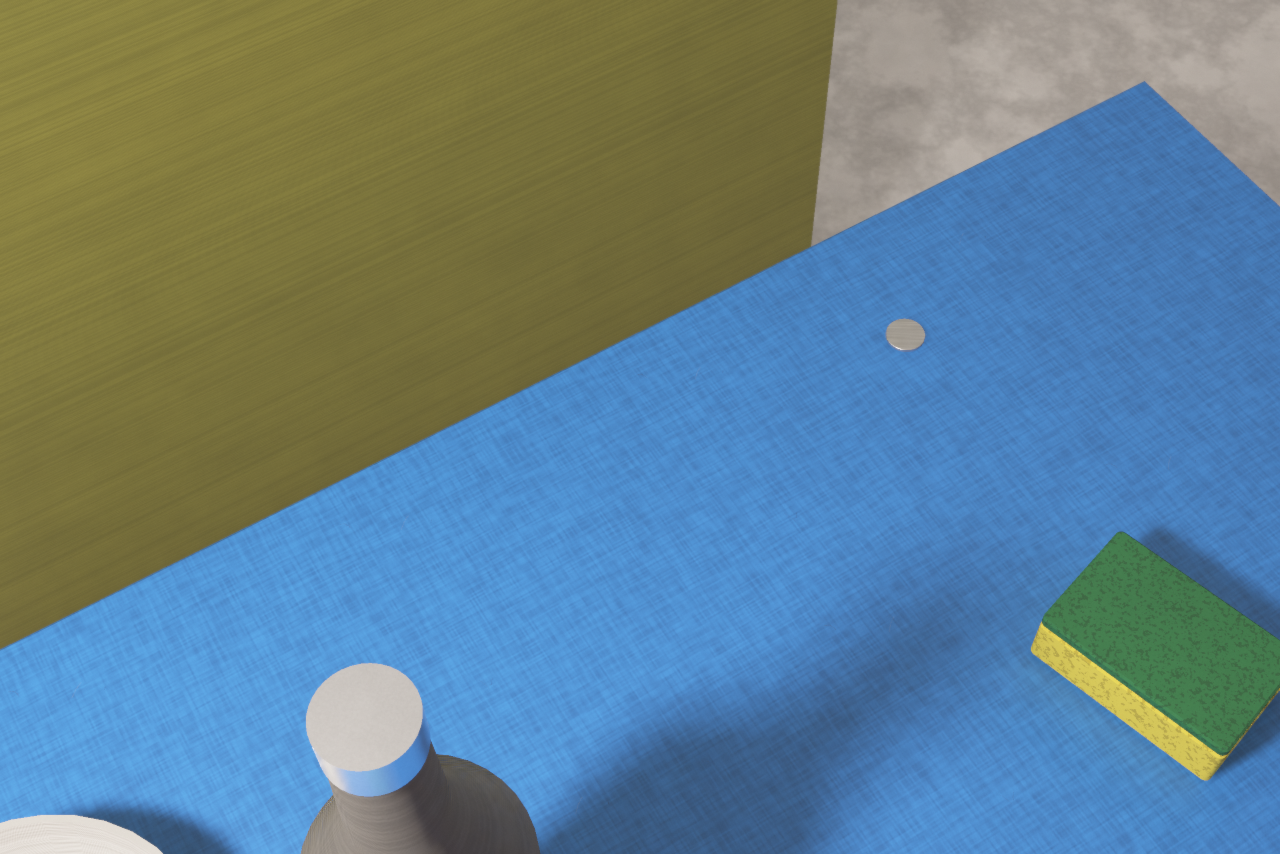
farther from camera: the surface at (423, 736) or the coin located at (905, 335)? The coin located at (905, 335)
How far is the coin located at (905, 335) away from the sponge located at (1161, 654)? Approx. 21.8 centimeters
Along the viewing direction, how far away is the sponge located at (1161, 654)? Approx. 73.9 centimeters
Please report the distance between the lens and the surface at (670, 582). Approx. 80.0 centimeters
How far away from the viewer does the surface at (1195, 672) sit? Approx. 73.4 centimeters
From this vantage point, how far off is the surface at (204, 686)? Approx. 77.4 centimeters
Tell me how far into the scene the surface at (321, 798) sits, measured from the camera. Approx. 74.4 centimeters
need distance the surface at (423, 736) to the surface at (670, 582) Approx. 36.4 centimeters
